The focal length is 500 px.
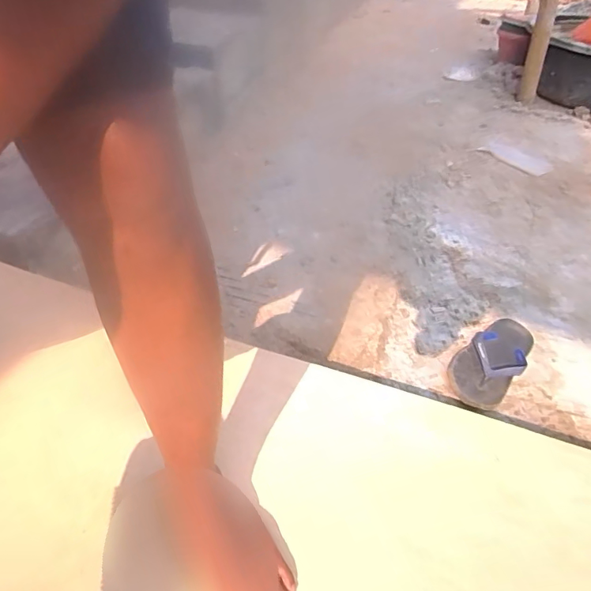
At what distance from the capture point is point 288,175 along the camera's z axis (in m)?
1.693

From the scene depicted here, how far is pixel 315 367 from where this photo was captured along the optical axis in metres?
0.870

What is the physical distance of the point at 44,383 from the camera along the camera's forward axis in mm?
786

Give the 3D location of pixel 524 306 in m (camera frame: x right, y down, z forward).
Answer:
(0.531, 0.025, 1.160)

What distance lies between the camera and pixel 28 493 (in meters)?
0.675

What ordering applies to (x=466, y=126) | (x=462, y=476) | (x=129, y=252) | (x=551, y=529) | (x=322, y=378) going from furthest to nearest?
(x=466, y=126), (x=322, y=378), (x=462, y=476), (x=551, y=529), (x=129, y=252)

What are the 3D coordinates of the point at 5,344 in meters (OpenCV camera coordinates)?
(-0.499, 0.084, 0.859)

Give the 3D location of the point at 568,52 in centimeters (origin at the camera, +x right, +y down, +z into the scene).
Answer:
(113.0, -100.6, 206.9)

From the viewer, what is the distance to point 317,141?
77.05 inches

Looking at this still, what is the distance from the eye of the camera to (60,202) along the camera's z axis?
0.384 m

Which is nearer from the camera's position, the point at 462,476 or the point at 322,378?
the point at 462,476

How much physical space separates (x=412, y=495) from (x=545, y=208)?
116.5 centimetres

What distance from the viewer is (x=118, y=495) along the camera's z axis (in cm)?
66.8

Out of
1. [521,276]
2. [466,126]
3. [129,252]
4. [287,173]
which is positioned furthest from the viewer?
[466,126]

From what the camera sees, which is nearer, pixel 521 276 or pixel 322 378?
pixel 322 378

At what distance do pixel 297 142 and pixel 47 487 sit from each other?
1.542m

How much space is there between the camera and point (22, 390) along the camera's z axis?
2.558 ft

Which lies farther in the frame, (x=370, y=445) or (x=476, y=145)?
(x=476, y=145)

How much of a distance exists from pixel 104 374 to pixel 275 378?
275mm

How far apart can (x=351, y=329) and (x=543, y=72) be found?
190.5 centimetres

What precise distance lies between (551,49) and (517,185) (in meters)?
0.946

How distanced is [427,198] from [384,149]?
1.612ft

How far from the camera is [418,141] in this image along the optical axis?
1.962 metres
